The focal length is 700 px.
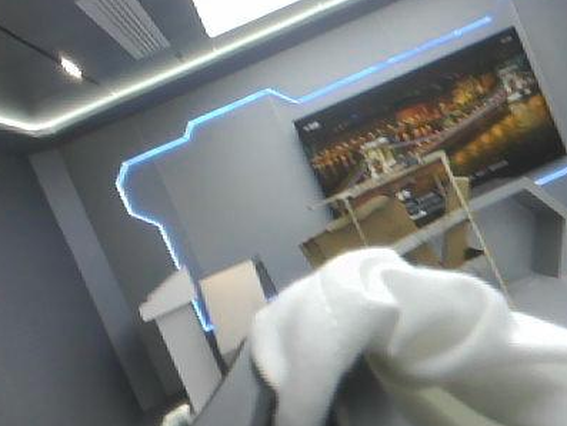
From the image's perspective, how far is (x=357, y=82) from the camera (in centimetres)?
639.4

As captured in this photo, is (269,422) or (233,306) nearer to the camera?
(269,422)

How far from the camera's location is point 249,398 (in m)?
0.093

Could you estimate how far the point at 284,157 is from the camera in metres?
6.507

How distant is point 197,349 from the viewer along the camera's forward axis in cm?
583.9

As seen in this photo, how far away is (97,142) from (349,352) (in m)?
7.155

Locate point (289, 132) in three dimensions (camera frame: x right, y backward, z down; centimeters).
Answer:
(5.3, -652.1, -75.1)

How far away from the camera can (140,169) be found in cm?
687.2

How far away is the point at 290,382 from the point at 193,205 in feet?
21.846

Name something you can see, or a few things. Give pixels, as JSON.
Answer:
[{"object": "T-shirt", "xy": [417, 320]}]

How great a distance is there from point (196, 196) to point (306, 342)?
6.653m

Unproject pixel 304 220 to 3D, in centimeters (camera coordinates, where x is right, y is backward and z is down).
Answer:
(19.5, -639.5, 7.1)

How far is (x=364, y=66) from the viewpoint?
6.386 m

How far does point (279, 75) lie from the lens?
6636 mm

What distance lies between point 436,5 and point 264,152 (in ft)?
6.630

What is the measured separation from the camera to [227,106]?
6.719m
